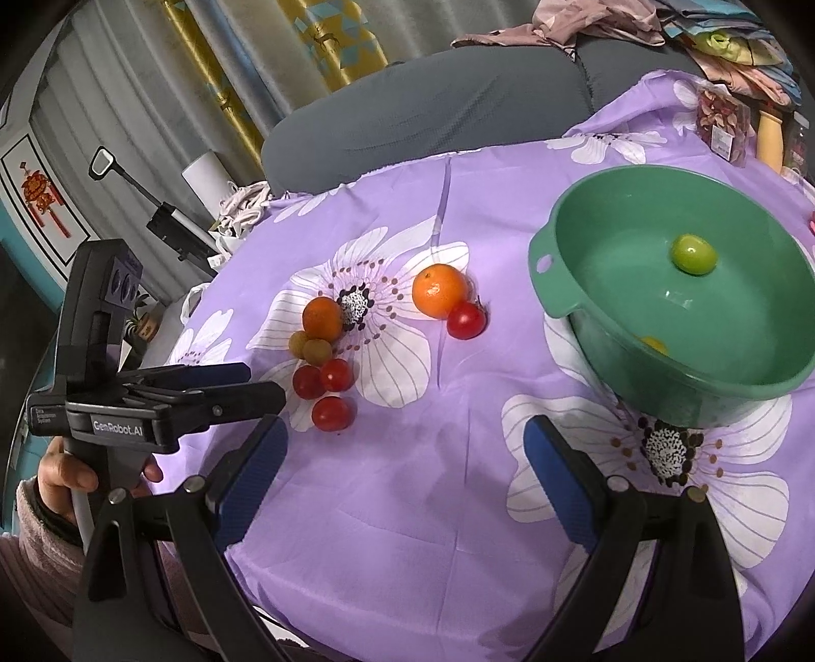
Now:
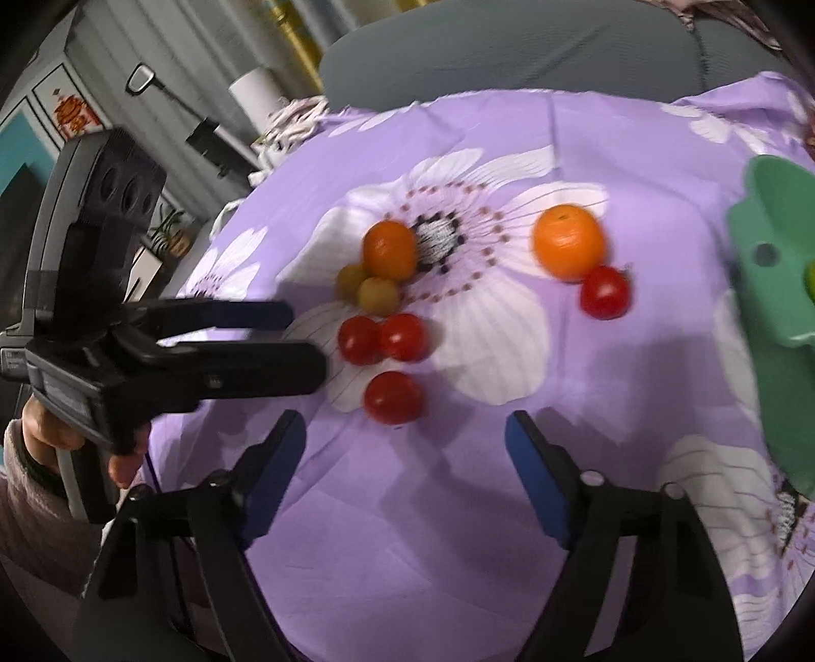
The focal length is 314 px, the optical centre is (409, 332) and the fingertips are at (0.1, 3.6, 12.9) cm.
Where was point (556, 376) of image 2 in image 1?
[435, 382]
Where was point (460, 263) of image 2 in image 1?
[371, 320]
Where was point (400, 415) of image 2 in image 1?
[337, 424]
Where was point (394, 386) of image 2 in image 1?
[331, 405]
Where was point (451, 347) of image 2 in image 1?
[367, 376]
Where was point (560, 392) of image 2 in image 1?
[437, 392]
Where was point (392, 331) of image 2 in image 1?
[328, 372]
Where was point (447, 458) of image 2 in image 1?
[369, 446]
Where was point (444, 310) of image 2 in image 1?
[362, 354]
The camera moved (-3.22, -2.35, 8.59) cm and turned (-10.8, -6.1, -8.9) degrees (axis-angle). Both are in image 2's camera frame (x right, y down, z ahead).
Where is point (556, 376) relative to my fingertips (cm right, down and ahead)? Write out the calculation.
In image 1: (435, 382)
Lens distortion: too large to triangulate
Estimated depth ≈ 14.2 cm
Right of the camera ≈ 7.3 cm
Down from the camera ≈ 2.1 cm
From the fingertips = (right, down, depth) − fingertips = (7.3, 2.1, 14.2) − (0.1, 3.6, 12.9) = (7.2, -1.5, 1.3) cm
Between the fingers? no
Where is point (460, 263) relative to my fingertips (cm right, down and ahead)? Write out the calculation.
In image 1: (371, 320)
Lens distortion: small
Corrected for the turn = (371, 320) rotated by (10.8, 6.1, 8.9) degrees = (411, 257)
Shift in x = 411 − 460 = -49 px
Pixels from centre = 411 − 409 = 2 px
Depth = (focal length × move right − pixels from centre × move ahead) / shift = (314 × (-3.22) − 2 × 8.59) / (-49) = (-1011.08 − 17.18) / (-49) = -1028.26 / (-49) = 21.0 cm
Right of the camera ≈ 3.5 cm
Down from the camera ≈ -4.8 cm
From the fingertips = (right, down, depth) − fingertips = (3.5, -4.8, 21.0) − (0.1, 3.6, 12.9) = (3.4, -8.4, 8.1) cm
Between the fingers? no
